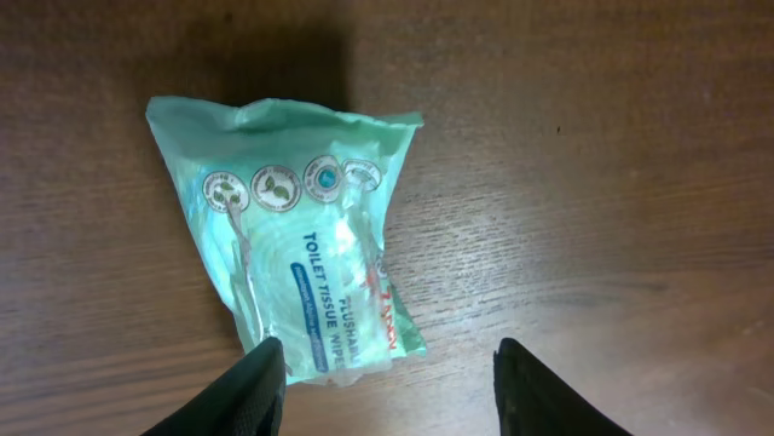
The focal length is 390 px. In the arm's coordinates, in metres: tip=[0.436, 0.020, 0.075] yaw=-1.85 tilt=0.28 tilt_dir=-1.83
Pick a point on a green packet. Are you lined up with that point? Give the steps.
Green packet: pixel (283, 165)
Where the gripper would land: (356, 290)
Offset right in the picture ≈ -0.018 m
Offset up in the picture ≈ 0.038 m
Picture right, in the arm's axes = (cos(yaw), sin(yaw)) = (cos(-1.85), sin(-1.85)) = (-0.276, -0.961)
Picture up, in the arm's axes = (-sin(yaw), cos(yaw)) = (0.961, -0.276)
Move = offset right × picture right + offset up × picture up = -0.018 × (-0.276, -0.961) + 0.038 × (0.961, -0.276) = (0.041, 0.007) m
Target = tip + move = (0.436, 0.020) + (0.041, 0.007) = (0.477, 0.027) m
Distance to move = √(0.041² + 0.007²) = 0.042 m
Lined up (within 0.02 m)? 0.042 ≥ 0.02, so no
